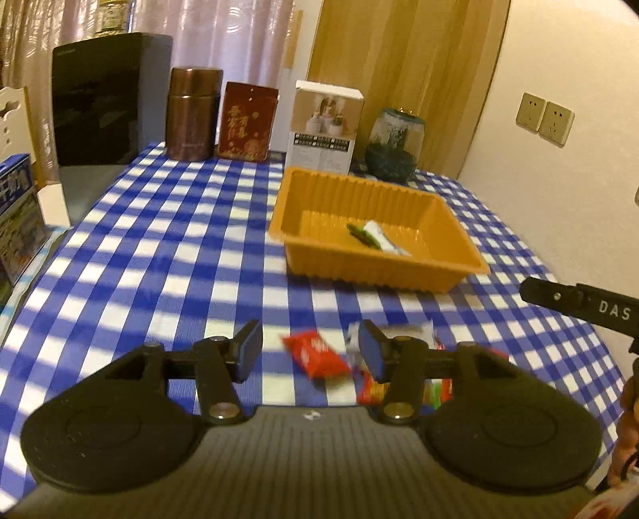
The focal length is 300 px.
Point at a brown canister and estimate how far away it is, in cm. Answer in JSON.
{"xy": [193, 113], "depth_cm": 50.4}
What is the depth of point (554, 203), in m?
0.483
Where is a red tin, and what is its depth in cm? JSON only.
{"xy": [245, 121], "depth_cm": 54.8}
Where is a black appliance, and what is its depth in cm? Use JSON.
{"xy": [100, 100], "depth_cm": 57.5}
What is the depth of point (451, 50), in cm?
57.3
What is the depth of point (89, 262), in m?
0.287
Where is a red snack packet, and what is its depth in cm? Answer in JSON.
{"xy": [319, 357], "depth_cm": 23.6}
